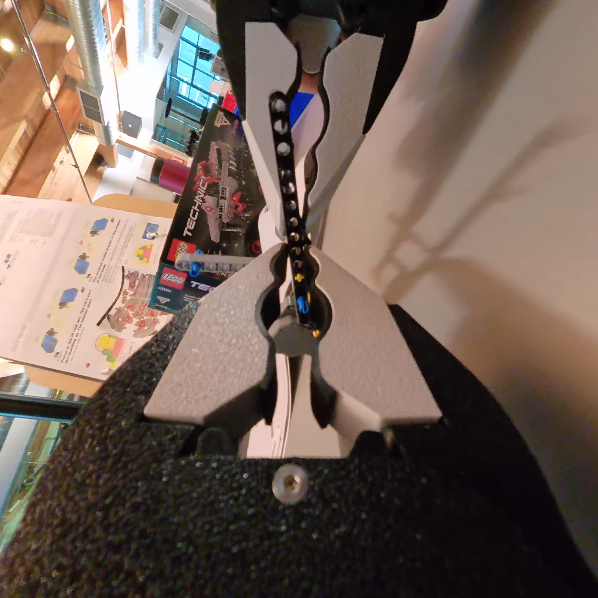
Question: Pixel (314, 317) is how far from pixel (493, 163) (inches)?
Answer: 4.5 inches

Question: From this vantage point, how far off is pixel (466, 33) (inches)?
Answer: 7.0 inches

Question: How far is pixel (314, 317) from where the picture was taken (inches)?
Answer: 4.3 inches

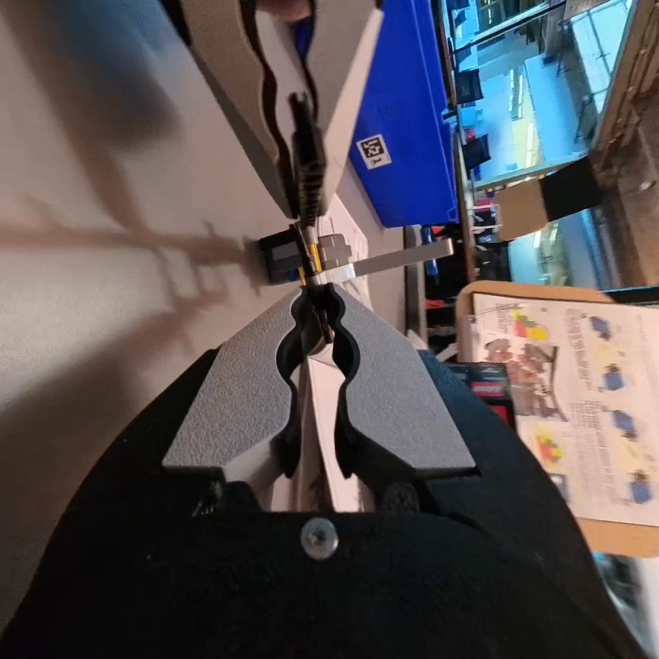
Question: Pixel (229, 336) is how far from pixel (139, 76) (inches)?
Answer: 5.2 inches

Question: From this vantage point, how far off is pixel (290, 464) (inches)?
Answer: 3.1 inches

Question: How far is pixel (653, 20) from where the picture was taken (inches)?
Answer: 163.2 inches

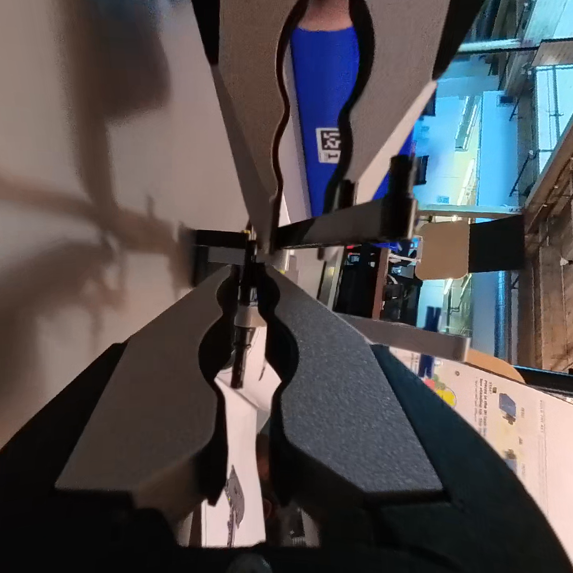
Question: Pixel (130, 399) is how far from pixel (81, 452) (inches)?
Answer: 0.5 inches

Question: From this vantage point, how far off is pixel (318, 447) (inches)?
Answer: 2.8 inches

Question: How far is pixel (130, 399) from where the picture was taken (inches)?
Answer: 3.0 inches

